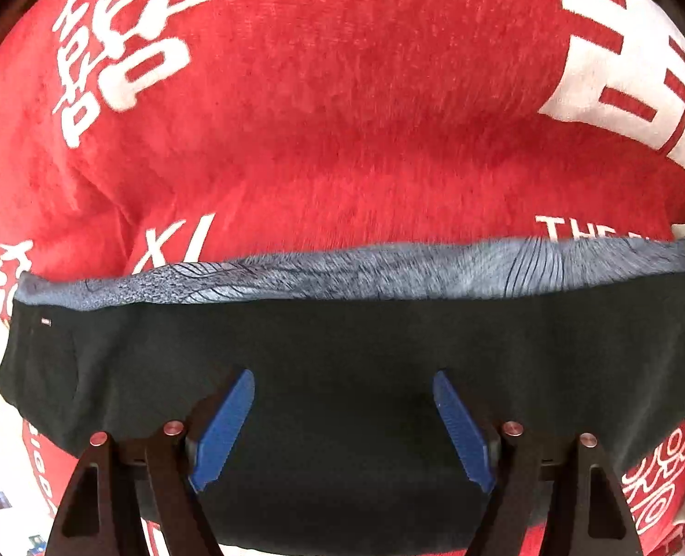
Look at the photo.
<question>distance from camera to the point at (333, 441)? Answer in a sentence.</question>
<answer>Looking through the camera, the point at (333, 441) is about 0.117 meters away.</answer>
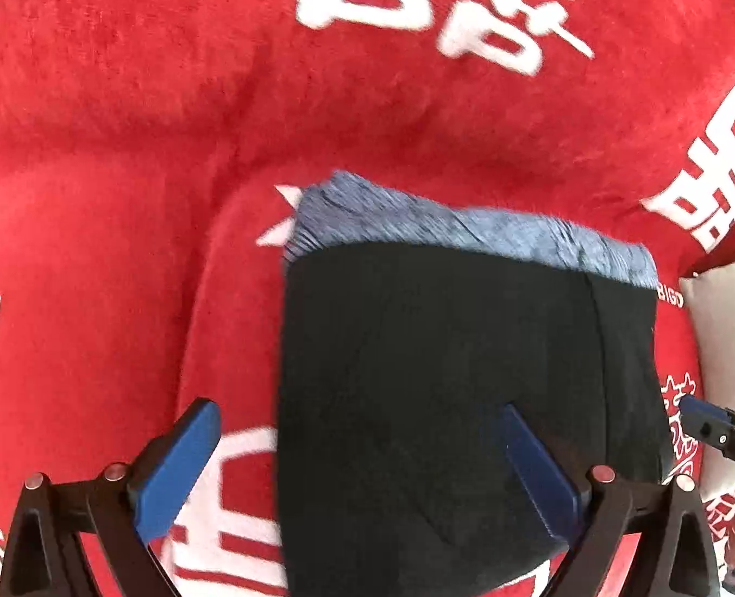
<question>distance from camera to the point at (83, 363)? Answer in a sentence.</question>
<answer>Looking through the camera, the point at (83, 363) is about 0.141 meters away.</answer>
